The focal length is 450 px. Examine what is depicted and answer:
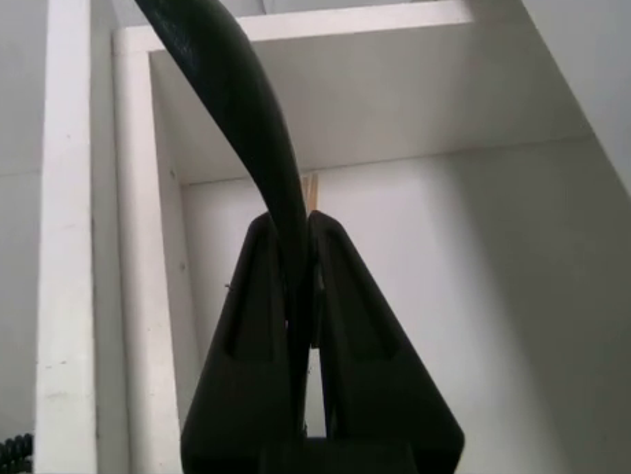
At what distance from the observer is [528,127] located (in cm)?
34.9

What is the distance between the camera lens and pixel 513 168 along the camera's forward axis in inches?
14.24

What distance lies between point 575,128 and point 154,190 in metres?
0.324

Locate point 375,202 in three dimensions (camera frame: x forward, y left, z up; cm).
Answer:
(34.0, -4.3, 2.5)

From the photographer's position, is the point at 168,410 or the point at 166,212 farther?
the point at 166,212

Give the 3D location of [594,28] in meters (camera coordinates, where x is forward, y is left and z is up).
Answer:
(0.169, -0.098, 0.074)

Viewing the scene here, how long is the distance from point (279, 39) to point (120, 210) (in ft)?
0.395

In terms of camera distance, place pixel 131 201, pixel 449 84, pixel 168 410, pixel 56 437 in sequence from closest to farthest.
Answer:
pixel 56 437, pixel 168 410, pixel 131 201, pixel 449 84

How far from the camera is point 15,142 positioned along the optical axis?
2.324 feet

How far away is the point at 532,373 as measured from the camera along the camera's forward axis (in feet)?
1.006

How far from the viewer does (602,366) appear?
313 millimetres

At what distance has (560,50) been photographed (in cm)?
18.6

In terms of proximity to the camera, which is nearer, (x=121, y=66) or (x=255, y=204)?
(x=121, y=66)

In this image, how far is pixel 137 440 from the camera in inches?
5.69

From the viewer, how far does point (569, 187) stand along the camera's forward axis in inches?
14.15

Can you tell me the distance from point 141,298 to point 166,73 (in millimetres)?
124

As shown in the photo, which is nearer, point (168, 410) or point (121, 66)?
point (168, 410)

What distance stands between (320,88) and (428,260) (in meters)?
0.144

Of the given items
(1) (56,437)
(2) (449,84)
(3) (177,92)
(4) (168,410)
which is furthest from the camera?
(2) (449,84)

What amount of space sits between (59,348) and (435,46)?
0.238m

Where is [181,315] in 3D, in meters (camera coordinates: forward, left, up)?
(0.205, 0.064, -0.037)

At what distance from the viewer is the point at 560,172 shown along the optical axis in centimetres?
36.3

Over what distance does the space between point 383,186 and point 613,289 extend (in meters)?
0.173
